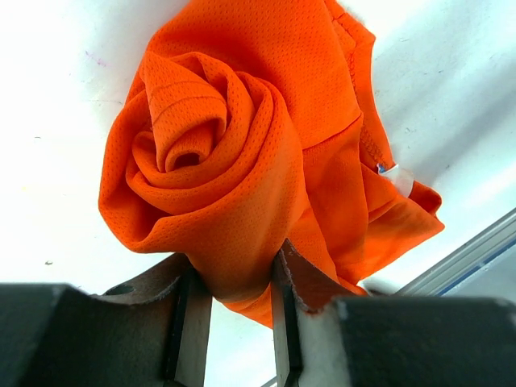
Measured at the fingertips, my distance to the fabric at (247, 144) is 6.6 cm.
